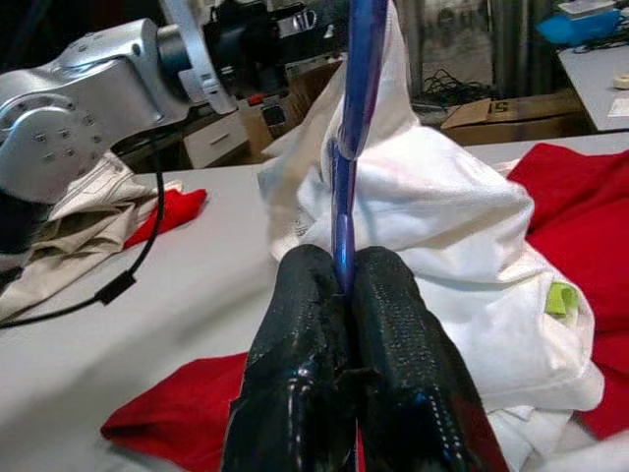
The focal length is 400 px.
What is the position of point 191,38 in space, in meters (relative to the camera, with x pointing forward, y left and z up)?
(0.230, 0.072, 0.114)

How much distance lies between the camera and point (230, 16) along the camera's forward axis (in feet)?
0.770

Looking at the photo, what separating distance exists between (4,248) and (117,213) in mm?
469

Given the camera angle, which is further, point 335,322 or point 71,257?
point 71,257

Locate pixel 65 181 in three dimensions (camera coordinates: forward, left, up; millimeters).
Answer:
(246, 155, 33)

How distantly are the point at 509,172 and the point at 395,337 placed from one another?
0.556m

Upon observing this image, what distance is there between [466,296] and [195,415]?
0.206 meters

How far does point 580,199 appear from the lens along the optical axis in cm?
37.1

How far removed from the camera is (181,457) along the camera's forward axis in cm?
27.7

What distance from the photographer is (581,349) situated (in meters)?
0.210

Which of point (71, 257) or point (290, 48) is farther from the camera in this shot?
point (71, 257)

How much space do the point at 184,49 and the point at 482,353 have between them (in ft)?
0.818

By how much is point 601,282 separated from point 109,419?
1.236 feet

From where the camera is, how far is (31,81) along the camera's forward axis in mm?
222

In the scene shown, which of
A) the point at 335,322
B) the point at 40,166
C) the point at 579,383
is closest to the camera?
the point at 335,322

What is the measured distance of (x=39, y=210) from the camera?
24.8cm

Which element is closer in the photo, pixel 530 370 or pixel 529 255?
pixel 530 370

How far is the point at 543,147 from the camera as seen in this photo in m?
0.529

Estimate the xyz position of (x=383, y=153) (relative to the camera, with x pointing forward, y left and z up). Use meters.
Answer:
(0.258, -0.045, 0.052)

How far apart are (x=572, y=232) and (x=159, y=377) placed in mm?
387

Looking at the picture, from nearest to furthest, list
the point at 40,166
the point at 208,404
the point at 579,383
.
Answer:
1. the point at 579,383
2. the point at 40,166
3. the point at 208,404

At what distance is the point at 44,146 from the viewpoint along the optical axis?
22.5 cm

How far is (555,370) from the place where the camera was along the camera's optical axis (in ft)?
0.657
